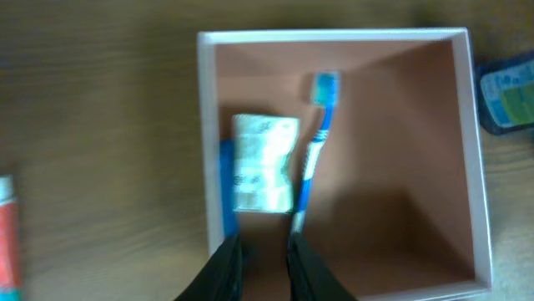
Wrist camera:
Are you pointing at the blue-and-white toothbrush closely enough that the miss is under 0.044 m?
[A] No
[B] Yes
[A]

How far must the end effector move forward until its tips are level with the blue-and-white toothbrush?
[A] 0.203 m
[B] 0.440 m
[A]

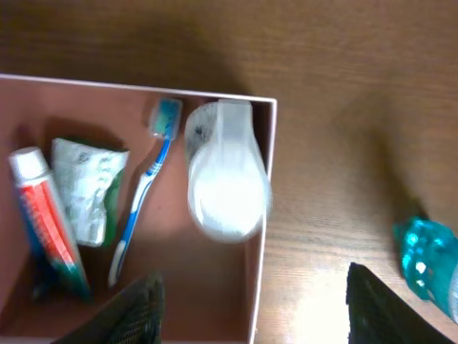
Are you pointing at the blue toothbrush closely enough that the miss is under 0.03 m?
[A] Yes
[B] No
[B]

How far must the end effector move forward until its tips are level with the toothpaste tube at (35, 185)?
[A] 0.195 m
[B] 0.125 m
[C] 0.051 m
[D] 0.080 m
[B]

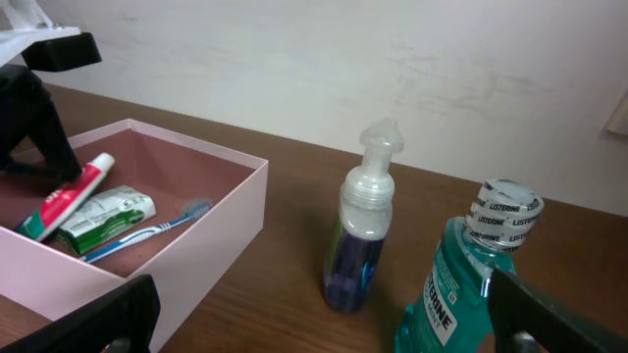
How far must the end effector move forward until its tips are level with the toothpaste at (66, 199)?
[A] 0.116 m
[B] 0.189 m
[B]

